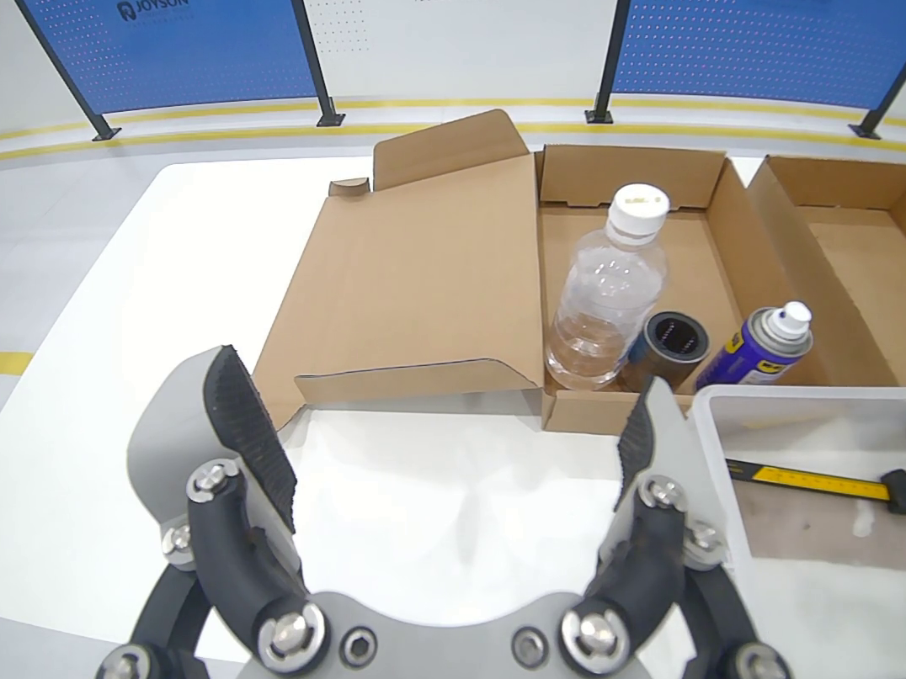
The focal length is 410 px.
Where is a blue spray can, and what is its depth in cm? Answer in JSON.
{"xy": [772, 340], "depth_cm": 27.1}
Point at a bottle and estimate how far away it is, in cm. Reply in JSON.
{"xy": [615, 284], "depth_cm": 25.8}
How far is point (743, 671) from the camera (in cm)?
6.7
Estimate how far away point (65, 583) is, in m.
0.298
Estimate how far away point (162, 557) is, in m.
0.307
